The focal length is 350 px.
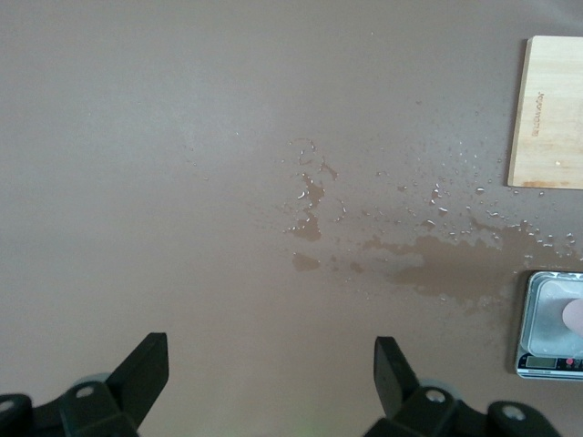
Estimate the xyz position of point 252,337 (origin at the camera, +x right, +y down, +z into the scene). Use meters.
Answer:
(-0.077, 0.213, 0.655)

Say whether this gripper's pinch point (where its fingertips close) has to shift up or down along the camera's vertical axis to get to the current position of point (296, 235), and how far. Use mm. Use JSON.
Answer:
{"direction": "up", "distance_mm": 39}

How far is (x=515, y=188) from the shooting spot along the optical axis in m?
0.607

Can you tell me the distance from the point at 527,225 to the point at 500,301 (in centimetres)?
14.6

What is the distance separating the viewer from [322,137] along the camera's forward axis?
596 mm

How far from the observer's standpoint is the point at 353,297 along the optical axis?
64.1 cm

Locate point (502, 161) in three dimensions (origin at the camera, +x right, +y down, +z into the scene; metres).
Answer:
(0.356, -0.104, 0.600)

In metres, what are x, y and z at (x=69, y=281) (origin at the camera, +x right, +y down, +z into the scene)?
(-0.410, 0.108, 0.639)

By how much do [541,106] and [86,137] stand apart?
0.760 meters

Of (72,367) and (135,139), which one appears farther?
(72,367)

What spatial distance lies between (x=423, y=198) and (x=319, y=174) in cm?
18.6

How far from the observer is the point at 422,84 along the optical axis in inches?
22.89

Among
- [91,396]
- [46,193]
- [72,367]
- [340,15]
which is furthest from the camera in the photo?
[72,367]

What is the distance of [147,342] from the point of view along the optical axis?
140mm

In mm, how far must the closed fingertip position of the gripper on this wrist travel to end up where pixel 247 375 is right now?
558

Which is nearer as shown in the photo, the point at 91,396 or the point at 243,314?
the point at 91,396

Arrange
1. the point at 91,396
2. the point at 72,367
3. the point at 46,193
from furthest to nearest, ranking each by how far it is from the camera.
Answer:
the point at 72,367
the point at 46,193
the point at 91,396

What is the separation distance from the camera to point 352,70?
22.79 inches

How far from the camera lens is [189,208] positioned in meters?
0.617

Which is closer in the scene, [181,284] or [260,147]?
[260,147]

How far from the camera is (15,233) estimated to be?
62.5 centimetres

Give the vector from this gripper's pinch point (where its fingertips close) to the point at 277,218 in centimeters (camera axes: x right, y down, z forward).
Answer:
(-1.9, -6.8, 45.5)

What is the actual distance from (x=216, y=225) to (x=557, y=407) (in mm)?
732

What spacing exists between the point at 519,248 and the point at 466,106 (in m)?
0.269

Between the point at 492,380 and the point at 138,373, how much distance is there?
0.737 metres

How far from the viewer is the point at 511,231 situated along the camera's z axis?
619mm

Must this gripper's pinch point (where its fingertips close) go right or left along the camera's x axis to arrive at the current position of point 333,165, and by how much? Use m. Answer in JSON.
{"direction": "right", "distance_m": 0.078}
